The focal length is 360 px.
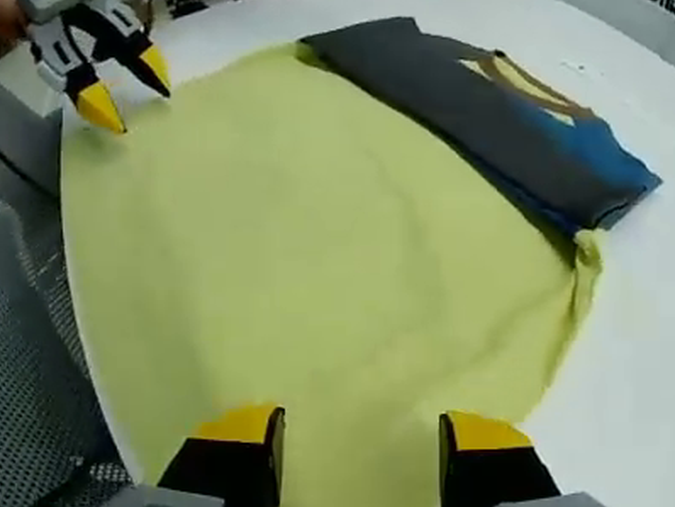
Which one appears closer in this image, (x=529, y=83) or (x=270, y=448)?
(x=270, y=448)

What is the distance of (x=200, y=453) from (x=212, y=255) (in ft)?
0.388

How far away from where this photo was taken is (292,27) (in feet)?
1.234

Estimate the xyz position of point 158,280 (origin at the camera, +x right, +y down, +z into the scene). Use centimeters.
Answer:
(-9.3, 1.4, 17.1)

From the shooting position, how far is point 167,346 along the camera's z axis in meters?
0.150

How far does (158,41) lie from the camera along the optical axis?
0.388 metres

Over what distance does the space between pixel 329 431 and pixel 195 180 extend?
16.7 cm

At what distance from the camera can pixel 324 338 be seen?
0.505 feet

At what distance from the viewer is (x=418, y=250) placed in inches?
7.10

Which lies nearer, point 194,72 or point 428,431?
point 428,431

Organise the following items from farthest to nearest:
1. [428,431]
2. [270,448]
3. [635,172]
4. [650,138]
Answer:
1. [650,138]
2. [635,172]
3. [428,431]
4. [270,448]

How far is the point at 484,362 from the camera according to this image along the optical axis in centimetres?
14.1

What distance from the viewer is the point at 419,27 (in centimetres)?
38.4

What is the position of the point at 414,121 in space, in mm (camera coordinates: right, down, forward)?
(56, -97, 247)

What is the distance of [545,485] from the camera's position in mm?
59

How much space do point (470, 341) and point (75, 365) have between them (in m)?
0.196

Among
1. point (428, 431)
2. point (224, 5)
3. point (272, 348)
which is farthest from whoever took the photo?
point (224, 5)

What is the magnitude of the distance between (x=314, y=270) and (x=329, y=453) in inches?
3.38

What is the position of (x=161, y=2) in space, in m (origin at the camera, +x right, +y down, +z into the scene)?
(-1.863, -2.589, 2.720)

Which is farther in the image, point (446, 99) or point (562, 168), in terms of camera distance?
point (446, 99)

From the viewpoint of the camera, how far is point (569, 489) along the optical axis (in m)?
0.107

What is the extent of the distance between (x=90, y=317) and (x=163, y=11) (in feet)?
13.346

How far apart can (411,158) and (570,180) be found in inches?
4.50
